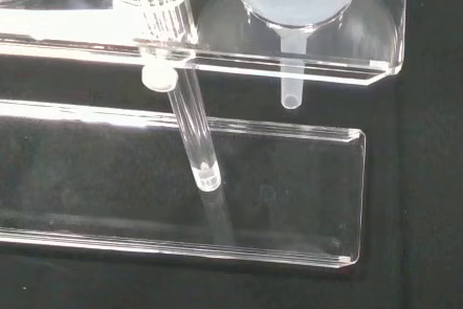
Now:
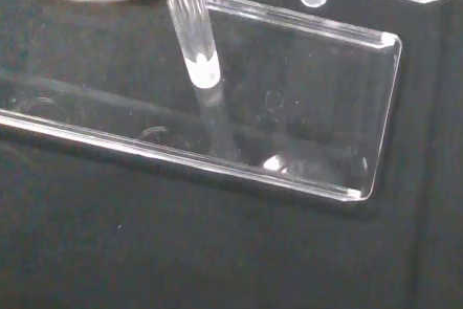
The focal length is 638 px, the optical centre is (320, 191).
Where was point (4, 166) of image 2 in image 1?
[46, 277]
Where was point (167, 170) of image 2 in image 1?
[184, 262]
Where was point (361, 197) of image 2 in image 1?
[351, 261]
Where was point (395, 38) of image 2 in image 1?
[359, 131]
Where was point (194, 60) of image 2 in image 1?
[199, 168]
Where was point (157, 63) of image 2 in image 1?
[167, 177]
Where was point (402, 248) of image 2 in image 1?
[392, 300]
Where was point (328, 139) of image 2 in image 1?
[316, 219]
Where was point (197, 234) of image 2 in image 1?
out of view
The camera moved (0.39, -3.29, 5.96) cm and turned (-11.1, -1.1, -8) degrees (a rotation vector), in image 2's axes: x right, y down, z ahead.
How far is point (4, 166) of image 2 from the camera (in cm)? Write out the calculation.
Match in image 1: (46, 277)
Lens distortion: small
With the camera's turn undone = (46, 277) rotated by (11.1, 1.1, 8) degrees = (60, 115)
Parallax in x = 60 - 4 = 56 px
Pixels from centre = 60 - 320 = -260 px
Depth = (focal length * move right - pixels from centre * move ahead) / parallax = (638 * 0.39 - (-260) * 5.96) / 56 = (248.82 - (-1549.6)) / 56 = 1798.42 / 56 = 32.1 cm
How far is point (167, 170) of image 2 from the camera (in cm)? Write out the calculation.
Match in image 1: (184, 262)
Lens distortion: small
With the camera's turn undone = (184, 262) rotated by (11.1, 1.1, 8) degrees = (197, 120)
Parallax in y = 120 - 170 = -50 px
Pixels from centre = 120 - 191 = -71 px
Depth = (focal length * move down - pixels from centre * move ahead) / parallax = (638 * (-3.29) - (-71) * 5.96) / (-50) = (-2099.02 - (-423.16)) / (-50) = -1675.86 / (-50) = 33.5 cm
